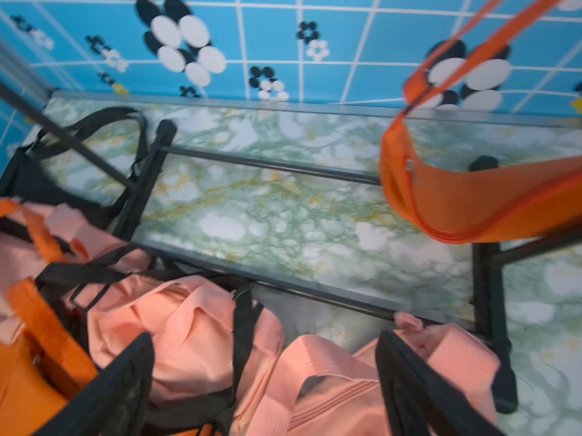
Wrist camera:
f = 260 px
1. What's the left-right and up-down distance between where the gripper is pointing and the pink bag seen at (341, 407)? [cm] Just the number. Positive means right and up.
(8.9, -23.1)
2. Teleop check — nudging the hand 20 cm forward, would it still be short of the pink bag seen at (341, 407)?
No.
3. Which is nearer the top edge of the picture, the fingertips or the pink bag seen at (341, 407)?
The fingertips.
